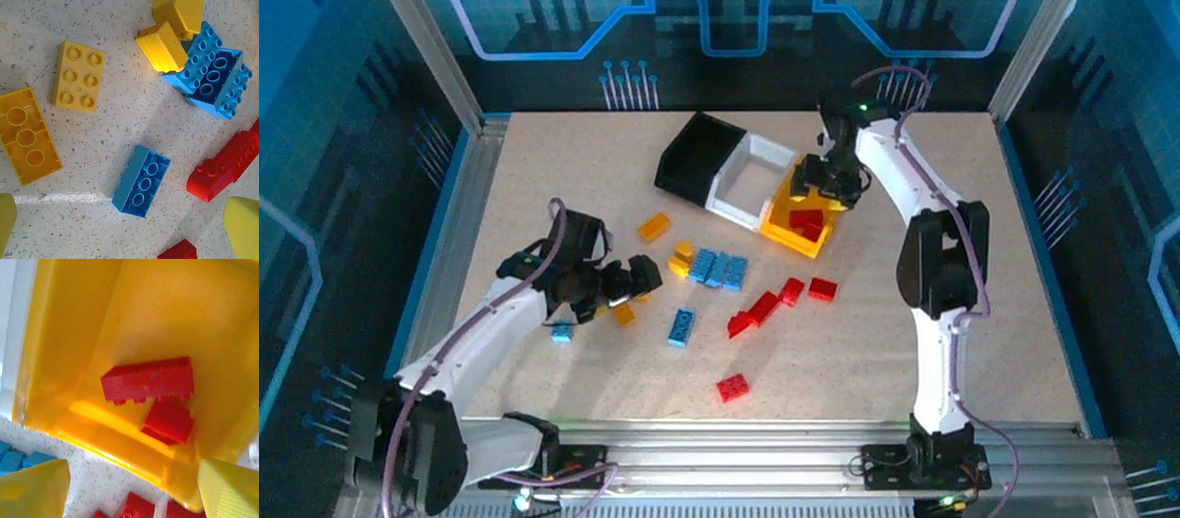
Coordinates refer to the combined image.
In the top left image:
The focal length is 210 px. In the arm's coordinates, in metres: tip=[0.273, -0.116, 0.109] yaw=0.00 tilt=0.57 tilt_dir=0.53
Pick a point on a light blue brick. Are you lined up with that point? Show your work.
Light blue brick: pixel (141, 180)
Spot straight below the gripper: (62, 149)
Error right in the image: about 0.066 m
Error up in the image: about -0.034 m
Image right, in the arm's axes = (cos(yaw), sin(yaw)) = (cos(0.00), sin(0.00)) = (1.000, 0.000)
Image up, in the arm's axes = (-sin(yaw), cos(yaw)) = (0.000, 1.000)
Move = error right * image right + error up * image up = 0.066 * (1.000, 0.000) + (-0.034) * (0.000, 1.000) = (0.066, -0.034) m
Target = tip + move = (0.273, -0.116) + (0.066, -0.034) = (0.339, -0.150) m
Length of the move = sqrt(0.066^2 + (-0.034)^2) = 0.074 m
Lined up (within 0.02 m)? 0.074 >= 0.02, so no
